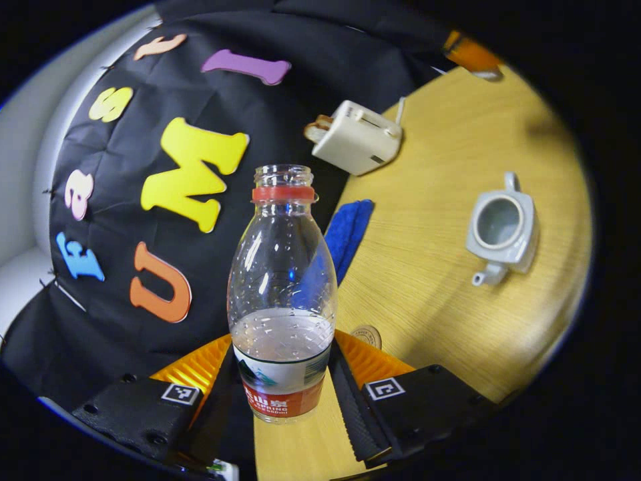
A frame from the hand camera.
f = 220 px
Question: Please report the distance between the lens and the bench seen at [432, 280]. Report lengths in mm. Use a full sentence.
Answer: The bench seen at [432, 280] sits 248mm from the camera.

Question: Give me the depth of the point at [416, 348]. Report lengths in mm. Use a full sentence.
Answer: The depth at the point at [416, 348] is 207mm.

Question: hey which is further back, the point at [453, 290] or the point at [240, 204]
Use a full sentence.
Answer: Between the point at [453, 290] and the point at [240, 204], the object deeper in the scene is the point at [240, 204].

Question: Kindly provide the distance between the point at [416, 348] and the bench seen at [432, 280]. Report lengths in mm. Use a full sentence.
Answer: The point at [416, 348] and the bench seen at [432, 280] are 99mm apart.

